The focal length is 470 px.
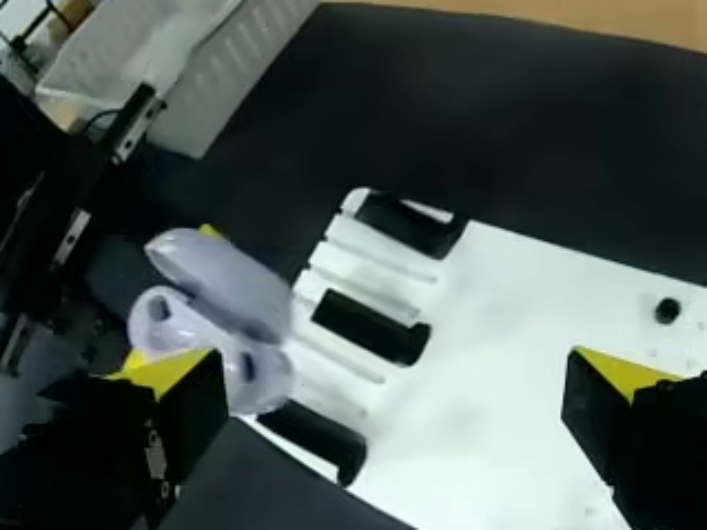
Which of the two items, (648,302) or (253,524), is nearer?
(648,302)

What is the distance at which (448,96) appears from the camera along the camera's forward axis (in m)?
0.309

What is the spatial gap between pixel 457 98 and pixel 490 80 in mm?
28

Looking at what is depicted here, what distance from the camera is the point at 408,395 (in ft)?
0.755

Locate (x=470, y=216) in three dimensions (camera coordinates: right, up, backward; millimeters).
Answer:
(68, 28, -264)

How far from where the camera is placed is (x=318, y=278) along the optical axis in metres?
0.279

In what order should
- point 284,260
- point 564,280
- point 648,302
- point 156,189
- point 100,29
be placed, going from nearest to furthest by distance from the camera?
point 648,302
point 564,280
point 284,260
point 156,189
point 100,29

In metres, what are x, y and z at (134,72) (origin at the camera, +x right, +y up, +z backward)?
(-0.301, 0.242, -0.540)

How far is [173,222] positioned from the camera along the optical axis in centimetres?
36.6

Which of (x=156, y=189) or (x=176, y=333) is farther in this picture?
(x=156, y=189)

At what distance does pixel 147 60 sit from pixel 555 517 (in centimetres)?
63.4

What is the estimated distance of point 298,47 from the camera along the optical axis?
405 mm

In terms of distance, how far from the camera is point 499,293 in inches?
9.15

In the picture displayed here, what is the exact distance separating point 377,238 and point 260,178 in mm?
121

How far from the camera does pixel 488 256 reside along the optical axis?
24.3 cm

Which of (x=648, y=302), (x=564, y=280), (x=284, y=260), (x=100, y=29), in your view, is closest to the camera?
(x=648, y=302)

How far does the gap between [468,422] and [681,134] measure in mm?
210

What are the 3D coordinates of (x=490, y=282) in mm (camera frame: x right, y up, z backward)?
(71, -10, -237)

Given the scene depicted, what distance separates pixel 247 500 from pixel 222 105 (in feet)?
1.022

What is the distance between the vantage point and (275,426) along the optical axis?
0.744 ft

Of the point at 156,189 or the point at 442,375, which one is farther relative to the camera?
the point at 156,189

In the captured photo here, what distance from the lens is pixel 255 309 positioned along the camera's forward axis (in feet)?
0.440

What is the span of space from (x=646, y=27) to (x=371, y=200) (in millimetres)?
1410
